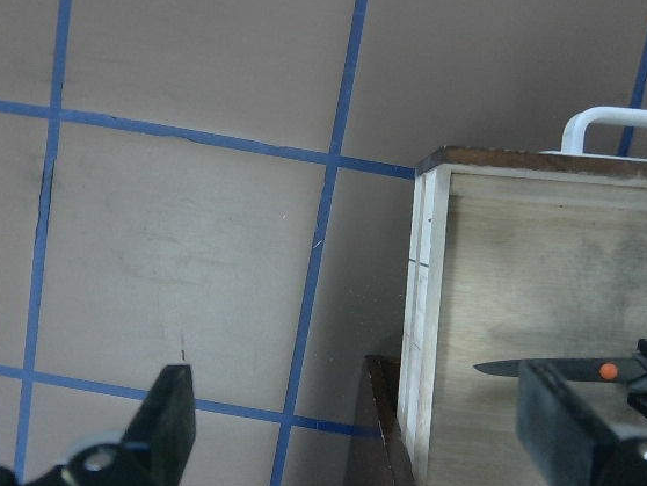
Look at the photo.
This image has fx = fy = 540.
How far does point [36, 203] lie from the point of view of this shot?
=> Point [36, 203] sits about 46.4 centimeters away.
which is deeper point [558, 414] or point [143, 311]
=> That would be point [143, 311].
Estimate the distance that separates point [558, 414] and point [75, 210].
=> About 44.1 centimeters, straight-line.
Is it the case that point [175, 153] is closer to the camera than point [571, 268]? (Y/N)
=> N
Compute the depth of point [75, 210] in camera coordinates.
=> It's roughly 46.5 centimeters from the lens.
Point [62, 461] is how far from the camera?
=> Point [62, 461] sits about 49.3 centimeters away.
